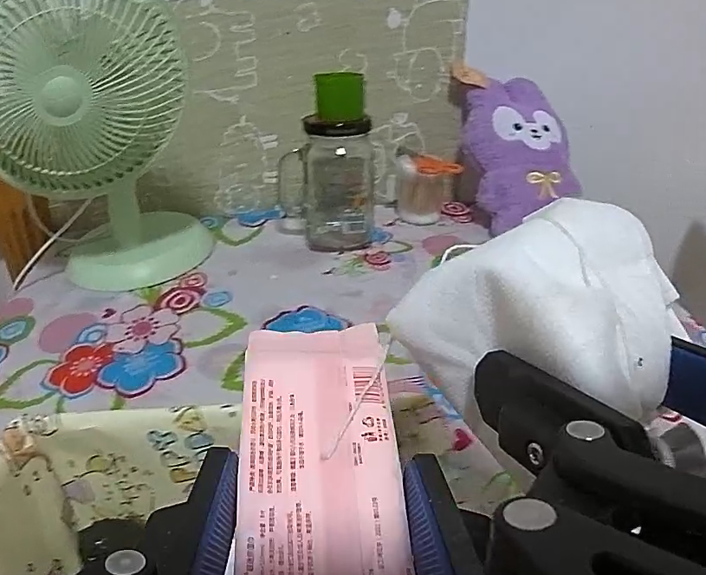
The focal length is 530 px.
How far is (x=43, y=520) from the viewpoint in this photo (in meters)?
0.20

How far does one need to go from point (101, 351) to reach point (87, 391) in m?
0.05

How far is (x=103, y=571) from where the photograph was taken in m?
0.06

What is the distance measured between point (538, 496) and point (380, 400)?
0.06m

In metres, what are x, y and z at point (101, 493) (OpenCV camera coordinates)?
(-0.121, 0.099, 0.224)

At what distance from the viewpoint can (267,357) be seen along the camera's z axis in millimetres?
142

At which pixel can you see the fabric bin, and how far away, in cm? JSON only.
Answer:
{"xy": [34, 465], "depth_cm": 20.4}

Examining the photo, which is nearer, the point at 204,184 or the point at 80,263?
the point at 80,263

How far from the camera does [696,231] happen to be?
32.16 inches

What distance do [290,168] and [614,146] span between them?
1.582 feet

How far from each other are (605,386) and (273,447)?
3.13 inches

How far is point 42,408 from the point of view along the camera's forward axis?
35.1cm

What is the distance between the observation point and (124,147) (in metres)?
0.42

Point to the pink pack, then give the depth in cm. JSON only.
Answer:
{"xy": [320, 484], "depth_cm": 11.5}

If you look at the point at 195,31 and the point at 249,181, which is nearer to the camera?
the point at 195,31

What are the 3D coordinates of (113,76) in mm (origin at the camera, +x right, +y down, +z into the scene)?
(-191, -175, 379)

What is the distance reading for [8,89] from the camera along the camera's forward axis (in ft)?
1.16

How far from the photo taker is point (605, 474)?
7.1 centimetres

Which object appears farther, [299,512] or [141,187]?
[141,187]
